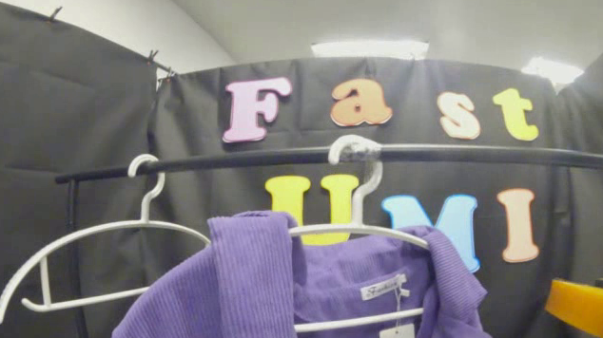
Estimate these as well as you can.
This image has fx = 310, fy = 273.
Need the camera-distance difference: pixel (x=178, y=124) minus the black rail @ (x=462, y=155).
1026mm.
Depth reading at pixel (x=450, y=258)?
Somewhere near 295mm.
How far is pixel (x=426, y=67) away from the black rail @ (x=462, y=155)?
1218mm
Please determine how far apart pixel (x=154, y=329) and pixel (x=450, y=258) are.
About 302mm.
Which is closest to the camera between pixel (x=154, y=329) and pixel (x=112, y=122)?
It looks like pixel (x=154, y=329) is nearer.
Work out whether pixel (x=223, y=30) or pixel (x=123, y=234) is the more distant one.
Pixel (x=223, y=30) sits farther back.
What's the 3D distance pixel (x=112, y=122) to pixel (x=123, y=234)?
About 542mm apart.
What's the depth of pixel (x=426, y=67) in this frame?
Close to 1279mm.
